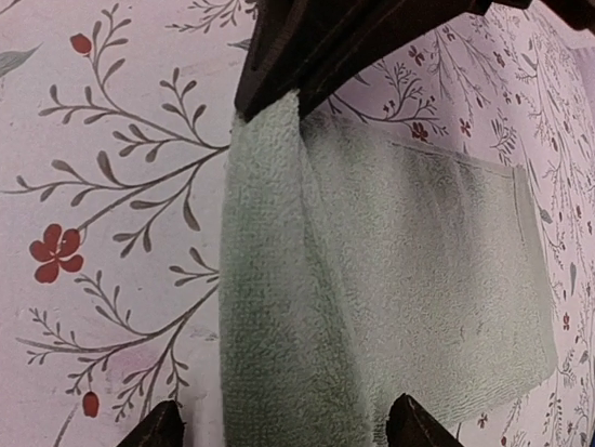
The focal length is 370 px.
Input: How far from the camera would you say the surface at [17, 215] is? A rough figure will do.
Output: About 9 cm from the camera.
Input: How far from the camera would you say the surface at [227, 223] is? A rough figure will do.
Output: About 10 cm from the camera.
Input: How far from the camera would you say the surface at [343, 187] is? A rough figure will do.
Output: About 15 cm from the camera.
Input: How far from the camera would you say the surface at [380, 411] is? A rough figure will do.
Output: About 13 cm from the camera.
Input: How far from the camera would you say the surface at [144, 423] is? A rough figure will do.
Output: About 7 cm from the camera.
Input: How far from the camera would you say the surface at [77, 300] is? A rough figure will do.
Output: About 10 cm from the camera.
